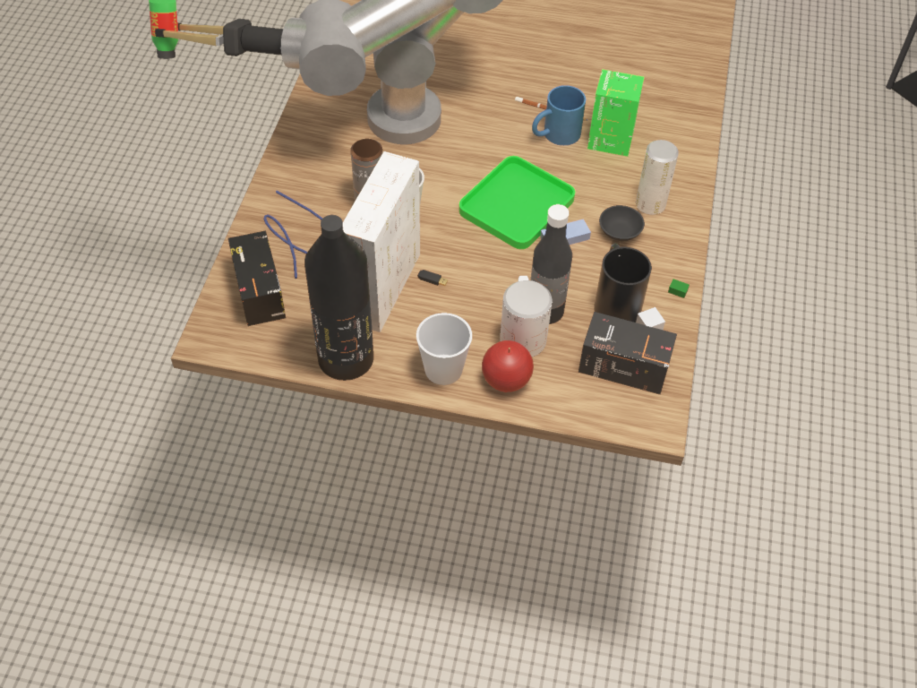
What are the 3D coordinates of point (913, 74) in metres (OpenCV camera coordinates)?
(1.316, -0.778, 3.274)

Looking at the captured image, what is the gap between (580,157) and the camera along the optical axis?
2050mm

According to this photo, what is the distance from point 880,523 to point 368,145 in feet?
4.535

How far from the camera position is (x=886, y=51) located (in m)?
3.343

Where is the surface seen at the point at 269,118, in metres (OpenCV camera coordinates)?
(-0.523, -0.622, 3.126)

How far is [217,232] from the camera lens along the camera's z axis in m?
2.875

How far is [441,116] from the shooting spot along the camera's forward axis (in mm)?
2083

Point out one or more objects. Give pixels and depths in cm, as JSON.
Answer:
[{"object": "mug", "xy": [621, 294], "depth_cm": 175.1}, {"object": "box", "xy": [627, 353], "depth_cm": 169.9}]

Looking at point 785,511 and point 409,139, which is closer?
point 409,139

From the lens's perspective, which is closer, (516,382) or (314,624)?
(516,382)

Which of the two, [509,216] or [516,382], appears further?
[509,216]

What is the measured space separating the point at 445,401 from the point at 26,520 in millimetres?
1142

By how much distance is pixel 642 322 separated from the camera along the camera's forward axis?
1.795 metres

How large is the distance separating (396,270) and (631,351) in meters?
0.391

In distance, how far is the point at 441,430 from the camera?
2537mm

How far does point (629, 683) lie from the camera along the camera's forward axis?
7.224ft

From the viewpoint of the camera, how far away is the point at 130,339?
267.2 centimetres

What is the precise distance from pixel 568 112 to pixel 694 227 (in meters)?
0.302
